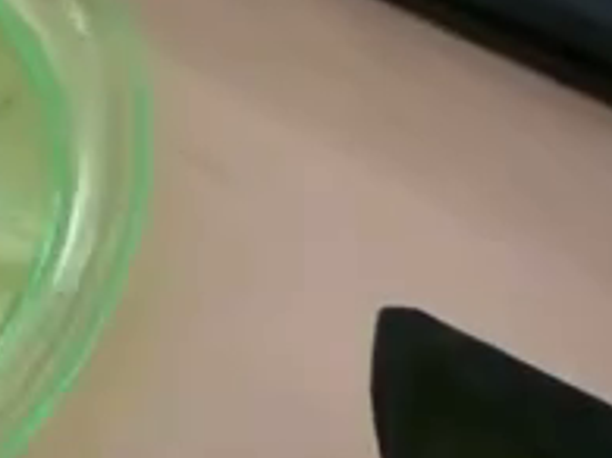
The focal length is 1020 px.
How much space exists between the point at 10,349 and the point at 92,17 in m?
0.071

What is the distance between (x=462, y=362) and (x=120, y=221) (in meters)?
0.099

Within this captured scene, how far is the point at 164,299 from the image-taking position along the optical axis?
0.176 meters

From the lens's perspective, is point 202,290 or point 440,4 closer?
point 202,290

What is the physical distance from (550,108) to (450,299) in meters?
0.041

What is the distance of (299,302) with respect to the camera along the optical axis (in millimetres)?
177

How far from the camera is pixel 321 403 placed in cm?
17.0

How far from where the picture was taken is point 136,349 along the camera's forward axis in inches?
6.77

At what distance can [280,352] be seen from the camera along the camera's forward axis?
17.3 cm

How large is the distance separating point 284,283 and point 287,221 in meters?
0.012

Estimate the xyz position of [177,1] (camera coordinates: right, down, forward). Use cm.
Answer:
(-2.6, -4.5, 20.3)

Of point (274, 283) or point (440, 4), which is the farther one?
point (440, 4)

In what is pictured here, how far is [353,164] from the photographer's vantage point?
18.9 cm

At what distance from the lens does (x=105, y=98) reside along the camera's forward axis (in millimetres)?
192

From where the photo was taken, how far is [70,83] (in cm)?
19.4

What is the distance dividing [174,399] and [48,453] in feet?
0.074

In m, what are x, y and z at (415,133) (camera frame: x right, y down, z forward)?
(0.018, -0.017, 0.192)

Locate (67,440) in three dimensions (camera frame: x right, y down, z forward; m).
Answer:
(-0.039, 0.035, 0.165)

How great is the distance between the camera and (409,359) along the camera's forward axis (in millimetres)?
100
